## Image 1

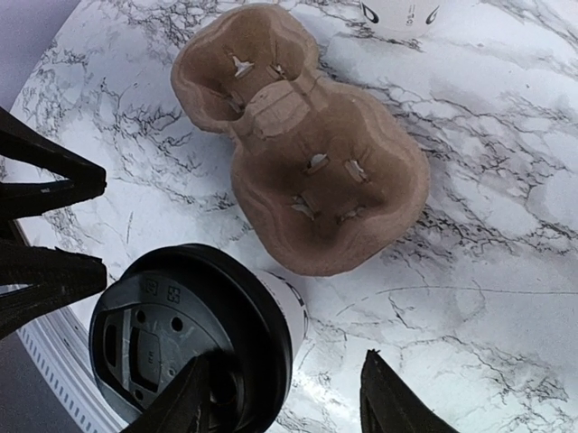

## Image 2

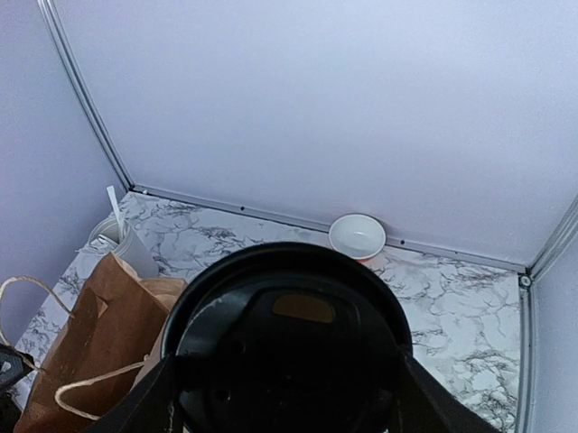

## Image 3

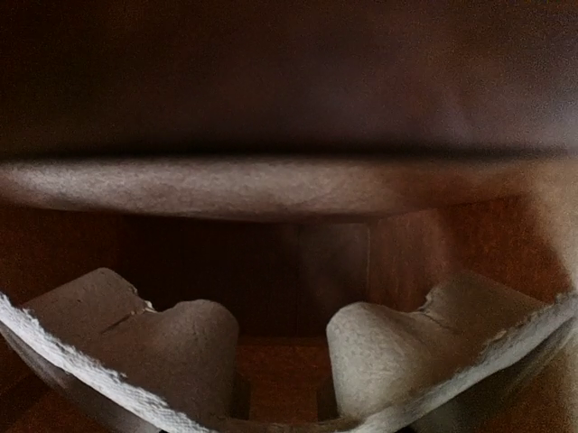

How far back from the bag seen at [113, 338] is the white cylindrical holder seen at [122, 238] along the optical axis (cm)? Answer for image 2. Close to 29.8cm.
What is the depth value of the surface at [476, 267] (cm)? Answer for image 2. 59.0cm or so.
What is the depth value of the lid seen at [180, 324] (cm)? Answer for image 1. That's 9.5cm.
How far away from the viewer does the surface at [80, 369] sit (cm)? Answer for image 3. Estimated at 5.1cm.
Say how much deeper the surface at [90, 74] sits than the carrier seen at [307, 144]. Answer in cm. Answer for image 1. It's 11.5cm farther away.
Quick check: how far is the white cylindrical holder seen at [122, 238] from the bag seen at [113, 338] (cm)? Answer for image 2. Roughly 34.3cm in a straight line.
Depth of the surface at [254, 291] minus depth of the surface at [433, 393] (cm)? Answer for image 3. Around 21.9cm, I think.
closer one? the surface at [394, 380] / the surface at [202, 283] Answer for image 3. The surface at [394, 380], it seems.
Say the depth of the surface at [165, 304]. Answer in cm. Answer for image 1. The depth is 9.5cm.
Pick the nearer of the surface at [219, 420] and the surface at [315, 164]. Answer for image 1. The nearer one is the surface at [219, 420].
